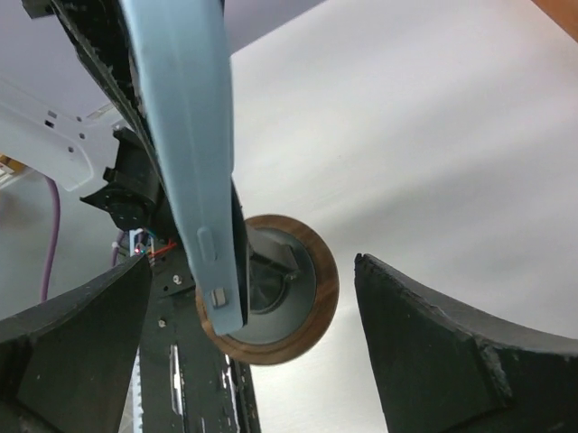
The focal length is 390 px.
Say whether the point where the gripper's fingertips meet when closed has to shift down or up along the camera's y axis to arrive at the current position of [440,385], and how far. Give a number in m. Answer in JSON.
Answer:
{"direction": "down", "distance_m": 0.018}

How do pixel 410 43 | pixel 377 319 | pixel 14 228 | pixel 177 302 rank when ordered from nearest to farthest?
pixel 377 319
pixel 177 302
pixel 410 43
pixel 14 228

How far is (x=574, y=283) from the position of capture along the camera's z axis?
0.321 metres

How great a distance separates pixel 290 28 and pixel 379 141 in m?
0.257

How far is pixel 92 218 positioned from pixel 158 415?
0.316 m

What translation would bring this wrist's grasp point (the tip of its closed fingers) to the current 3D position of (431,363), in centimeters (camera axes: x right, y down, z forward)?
(4.6, 1.5, -6.0)

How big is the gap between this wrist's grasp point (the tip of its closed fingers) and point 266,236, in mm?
99

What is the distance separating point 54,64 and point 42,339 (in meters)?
0.679

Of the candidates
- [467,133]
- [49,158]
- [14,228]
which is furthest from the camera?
[14,228]

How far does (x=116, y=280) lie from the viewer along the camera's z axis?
0.110 m

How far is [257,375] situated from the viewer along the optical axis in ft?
1.257

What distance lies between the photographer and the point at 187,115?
0.203ft

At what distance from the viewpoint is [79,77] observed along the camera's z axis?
62.7cm

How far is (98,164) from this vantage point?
1.170 feet

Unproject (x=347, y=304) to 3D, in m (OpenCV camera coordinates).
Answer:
(0.055, 0.084, 0.379)

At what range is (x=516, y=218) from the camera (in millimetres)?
356

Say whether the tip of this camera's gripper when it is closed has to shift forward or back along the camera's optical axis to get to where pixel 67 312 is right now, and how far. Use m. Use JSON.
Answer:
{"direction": "back", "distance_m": 0.064}

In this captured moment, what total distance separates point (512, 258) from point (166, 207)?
0.345 m

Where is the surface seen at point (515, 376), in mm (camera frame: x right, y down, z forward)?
(34, 24, 61)

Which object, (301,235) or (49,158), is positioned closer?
(301,235)

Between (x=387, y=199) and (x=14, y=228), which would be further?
(x=14, y=228)

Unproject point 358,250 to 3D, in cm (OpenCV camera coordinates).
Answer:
(6.8, 3.4, 39.7)

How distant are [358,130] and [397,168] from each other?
7.1 centimetres

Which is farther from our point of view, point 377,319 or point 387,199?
point 387,199

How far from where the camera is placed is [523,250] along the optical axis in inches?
13.54

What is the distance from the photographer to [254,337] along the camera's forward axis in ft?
0.741

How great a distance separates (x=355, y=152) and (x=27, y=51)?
0.528 m
